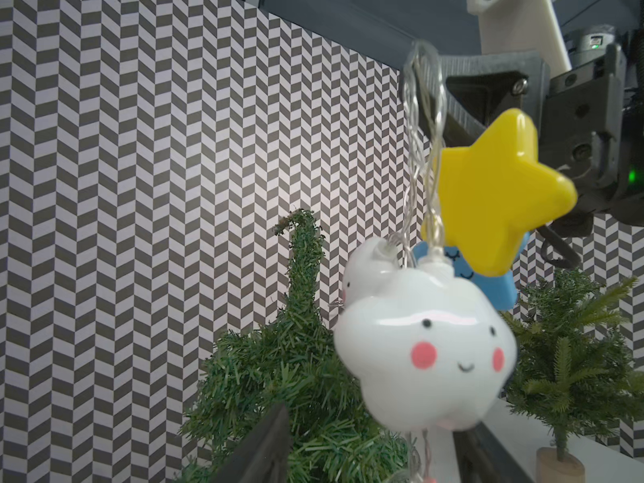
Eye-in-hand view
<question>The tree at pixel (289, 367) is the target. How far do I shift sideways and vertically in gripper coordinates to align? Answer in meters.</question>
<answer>Go 0.046 meters left and 0.105 meters down.</answer>
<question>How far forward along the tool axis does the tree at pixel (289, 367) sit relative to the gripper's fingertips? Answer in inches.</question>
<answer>Still 4.0 inches.</answer>
